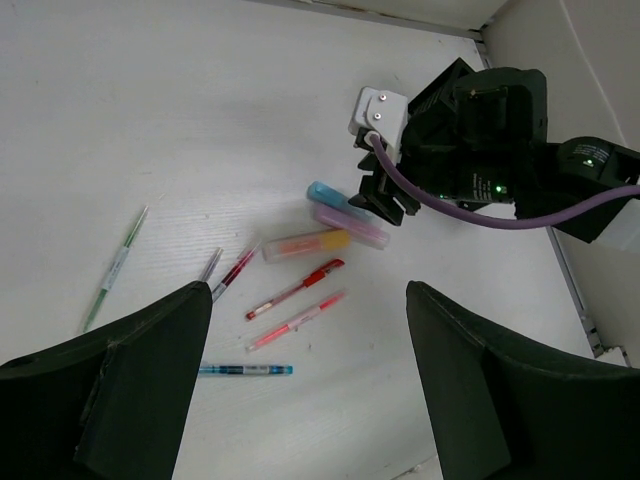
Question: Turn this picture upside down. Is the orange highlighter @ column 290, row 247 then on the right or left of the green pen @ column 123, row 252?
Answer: Left.

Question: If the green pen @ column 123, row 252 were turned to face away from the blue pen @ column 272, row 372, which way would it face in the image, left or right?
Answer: Left.

